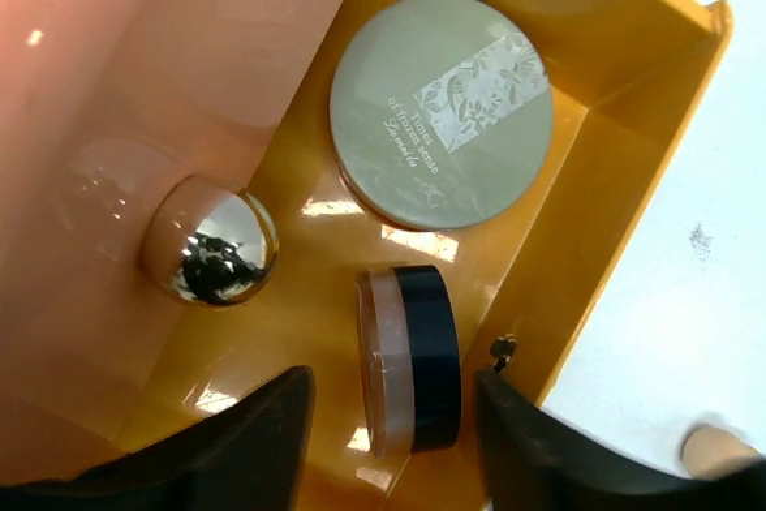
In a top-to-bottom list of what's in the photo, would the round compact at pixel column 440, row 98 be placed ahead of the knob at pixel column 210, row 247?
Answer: yes
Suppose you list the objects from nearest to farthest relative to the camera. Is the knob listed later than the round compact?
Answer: no
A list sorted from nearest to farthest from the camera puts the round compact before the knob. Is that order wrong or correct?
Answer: wrong
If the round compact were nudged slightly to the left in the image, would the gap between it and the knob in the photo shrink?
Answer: yes
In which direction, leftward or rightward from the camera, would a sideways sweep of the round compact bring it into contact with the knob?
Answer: leftward
